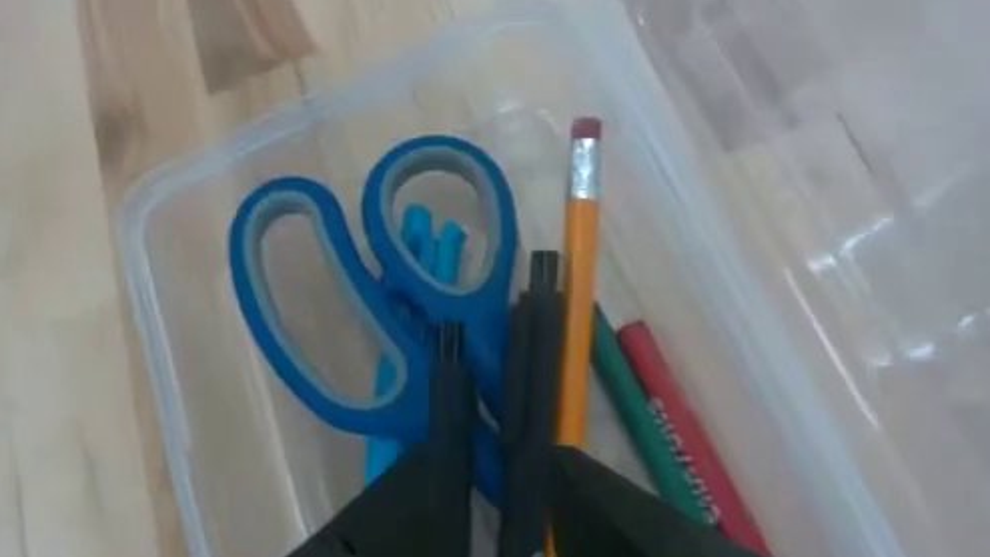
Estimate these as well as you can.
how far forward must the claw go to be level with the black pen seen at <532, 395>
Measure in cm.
3.7 cm
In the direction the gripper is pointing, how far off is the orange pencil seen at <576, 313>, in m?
0.048 m
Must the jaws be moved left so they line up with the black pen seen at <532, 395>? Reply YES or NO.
NO
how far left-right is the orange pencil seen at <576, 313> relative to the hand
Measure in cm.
Right: 2.2 cm
